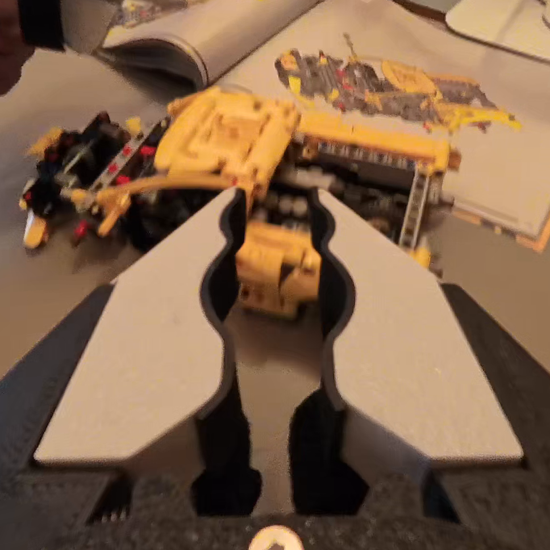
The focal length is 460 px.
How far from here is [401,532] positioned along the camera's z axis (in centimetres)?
5.4

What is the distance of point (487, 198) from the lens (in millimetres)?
283

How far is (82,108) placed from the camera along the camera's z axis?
35.6 cm

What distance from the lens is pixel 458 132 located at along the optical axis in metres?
0.318

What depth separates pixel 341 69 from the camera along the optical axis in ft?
1.148

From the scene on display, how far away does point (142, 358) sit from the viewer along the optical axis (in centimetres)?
8.0

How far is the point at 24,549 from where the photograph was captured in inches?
2.26

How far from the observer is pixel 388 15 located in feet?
1.273
